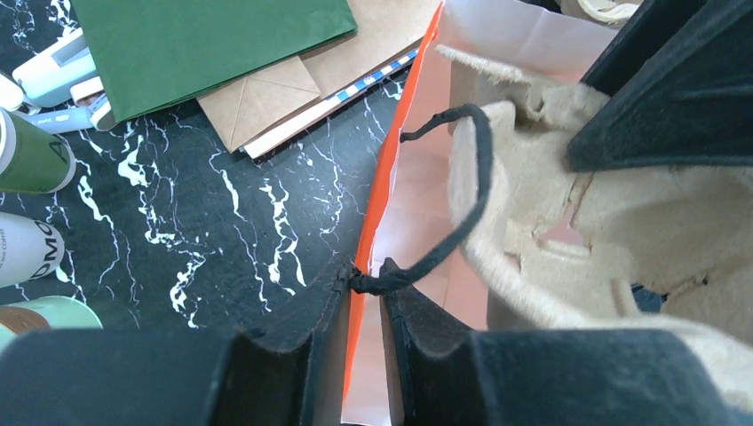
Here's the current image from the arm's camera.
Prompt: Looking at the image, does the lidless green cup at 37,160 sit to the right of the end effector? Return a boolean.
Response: False

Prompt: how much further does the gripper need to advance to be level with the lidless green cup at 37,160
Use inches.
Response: 7.3 in

